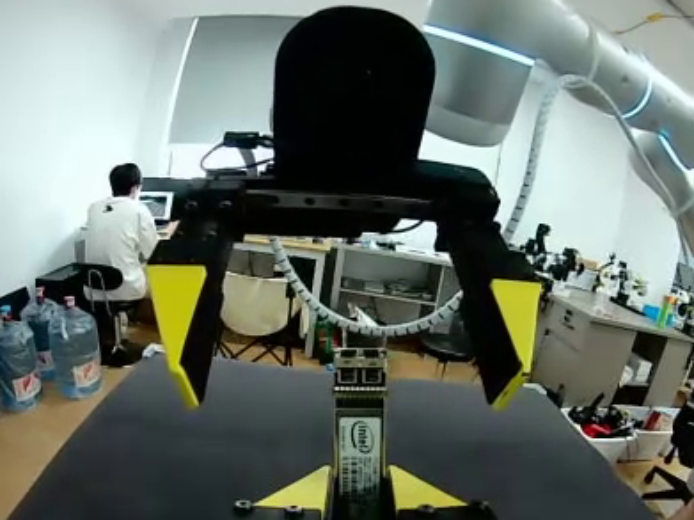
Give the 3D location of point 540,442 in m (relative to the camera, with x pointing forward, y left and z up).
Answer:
(0.423, -0.272, -0.244)

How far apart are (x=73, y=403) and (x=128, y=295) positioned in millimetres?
697

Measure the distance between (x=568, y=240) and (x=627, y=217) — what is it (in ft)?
2.565

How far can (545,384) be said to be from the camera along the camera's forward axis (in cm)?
178.4

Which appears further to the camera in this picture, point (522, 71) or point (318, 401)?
point (318, 401)

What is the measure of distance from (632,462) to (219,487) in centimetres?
223.3

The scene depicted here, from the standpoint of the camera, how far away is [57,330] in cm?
137.7

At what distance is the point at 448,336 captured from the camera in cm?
207.9

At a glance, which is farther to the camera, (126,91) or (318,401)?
(126,91)

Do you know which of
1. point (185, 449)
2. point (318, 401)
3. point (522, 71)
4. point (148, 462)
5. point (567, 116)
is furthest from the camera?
point (567, 116)

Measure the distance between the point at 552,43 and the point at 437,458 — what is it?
446mm

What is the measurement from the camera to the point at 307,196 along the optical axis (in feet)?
0.516

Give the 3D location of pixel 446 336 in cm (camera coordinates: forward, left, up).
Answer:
(207.8, -57.7, -43.2)

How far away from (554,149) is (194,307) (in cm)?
342.7

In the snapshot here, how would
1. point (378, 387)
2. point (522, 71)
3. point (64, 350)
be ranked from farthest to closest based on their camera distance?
point (64, 350) → point (522, 71) → point (378, 387)

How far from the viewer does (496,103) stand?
270 mm

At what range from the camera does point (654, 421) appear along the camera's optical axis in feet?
4.780

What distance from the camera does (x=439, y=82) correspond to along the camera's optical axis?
0.273 m

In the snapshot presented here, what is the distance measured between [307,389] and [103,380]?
1738 millimetres

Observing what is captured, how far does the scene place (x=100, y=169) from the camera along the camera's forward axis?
7.950ft

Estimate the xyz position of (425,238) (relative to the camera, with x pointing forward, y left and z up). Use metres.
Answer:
(2.852, -0.599, 0.174)

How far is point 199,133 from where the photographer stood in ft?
9.451

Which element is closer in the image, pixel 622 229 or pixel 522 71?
pixel 522 71
